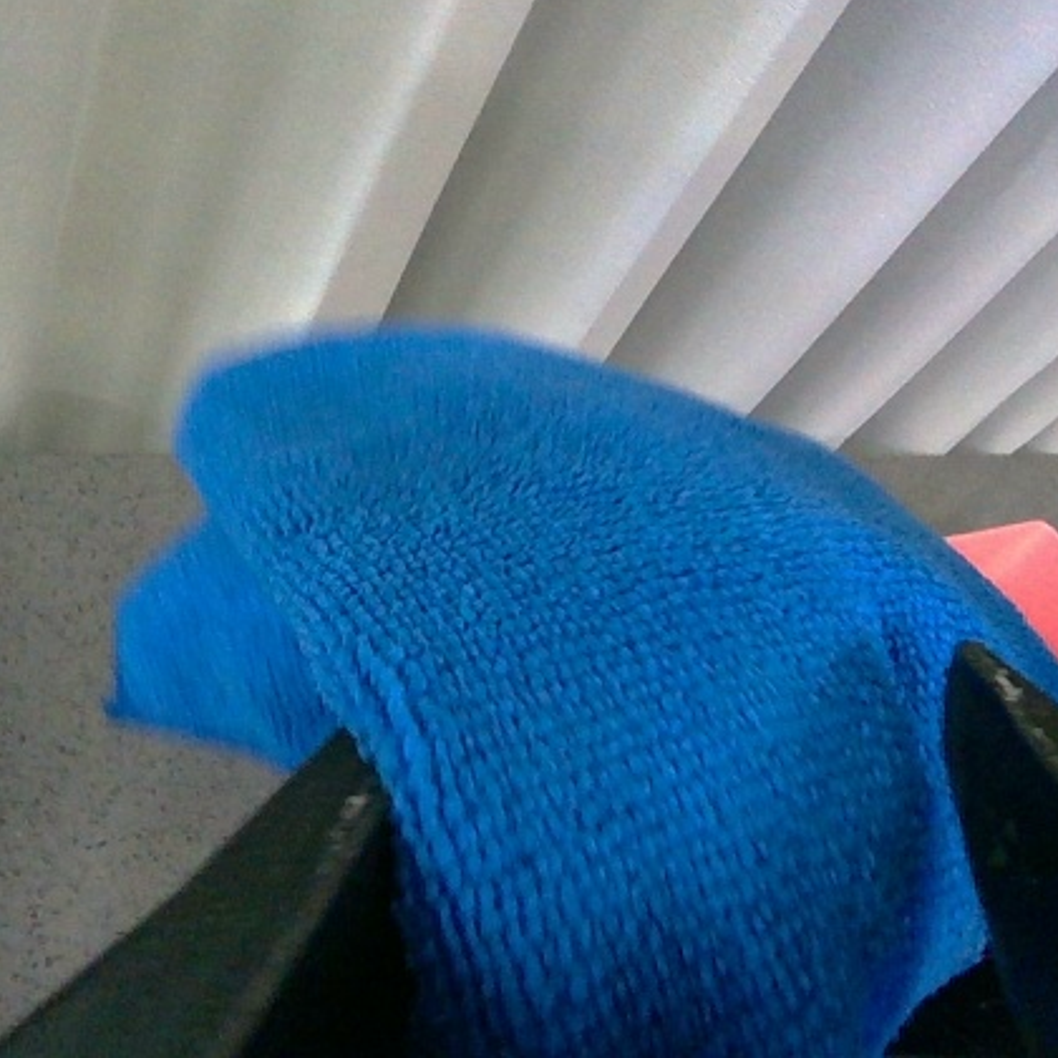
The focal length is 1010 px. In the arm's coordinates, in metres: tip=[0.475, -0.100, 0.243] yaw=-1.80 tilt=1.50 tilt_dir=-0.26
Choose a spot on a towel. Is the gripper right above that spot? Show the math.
Towel: at (625, 628)
Where the gripper would land: (688, 681)
Offset right in the picture ≈ -0.010 m
Offset up in the picture ≈ -0.004 m
Picture right, in the arm's axes = (cos(yaw), sin(yaw)) = (cos(-1.80), sin(-1.80)) = (-0.227, -0.974)
Picture up, in the arm's axes = (-sin(yaw), cos(yaw)) = (0.974, -0.227)
Move = offset right × picture right + offset up × picture up = -0.010 × (-0.227, -0.974) + (-0.004) × (0.974, -0.227) = (-0.002, 0.011) m
Target = tip + move = (0.475, -0.100) + (-0.002, 0.011) = (0.473, -0.089) m
Distance to move = √((-0.002)² + 0.011²) = 0.011 m
Lined up (within 0.02 m)? 0.011 < 0.02, so yes
